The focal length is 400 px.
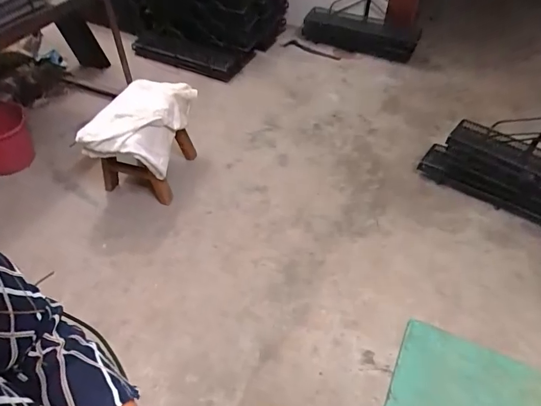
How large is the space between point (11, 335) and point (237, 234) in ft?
3.617

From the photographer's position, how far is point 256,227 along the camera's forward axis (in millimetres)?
1418

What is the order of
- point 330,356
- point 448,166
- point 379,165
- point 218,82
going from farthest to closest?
point 218,82, point 379,165, point 448,166, point 330,356

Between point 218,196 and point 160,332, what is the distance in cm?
56.4

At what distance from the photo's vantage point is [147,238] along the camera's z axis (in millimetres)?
1393

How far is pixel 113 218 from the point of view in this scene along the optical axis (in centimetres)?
147.7

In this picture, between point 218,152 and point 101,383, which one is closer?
point 101,383

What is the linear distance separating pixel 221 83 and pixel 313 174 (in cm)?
84.8

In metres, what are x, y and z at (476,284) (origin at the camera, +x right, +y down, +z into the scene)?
(0.628, 0.250, 1.218)

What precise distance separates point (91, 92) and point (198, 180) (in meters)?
0.982

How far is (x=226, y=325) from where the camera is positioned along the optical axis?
1.147m

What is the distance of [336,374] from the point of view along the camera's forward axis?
41.49 inches

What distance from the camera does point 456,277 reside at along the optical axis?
4.045 feet

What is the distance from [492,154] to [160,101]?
119.3 cm

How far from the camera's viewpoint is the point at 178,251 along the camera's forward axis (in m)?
1.334

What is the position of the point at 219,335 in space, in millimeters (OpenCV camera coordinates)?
(-144, 375, 1131)

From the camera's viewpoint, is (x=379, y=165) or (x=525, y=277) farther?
(x=379, y=165)

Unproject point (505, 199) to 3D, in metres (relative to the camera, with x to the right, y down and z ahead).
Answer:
(0.827, -0.013, 1.405)

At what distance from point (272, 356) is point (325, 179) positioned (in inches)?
27.10

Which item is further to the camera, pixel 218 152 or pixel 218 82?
pixel 218 82

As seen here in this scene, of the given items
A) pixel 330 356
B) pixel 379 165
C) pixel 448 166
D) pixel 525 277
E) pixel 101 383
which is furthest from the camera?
pixel 379 165

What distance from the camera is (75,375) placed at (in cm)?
33.8

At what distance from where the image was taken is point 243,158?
1652 mm
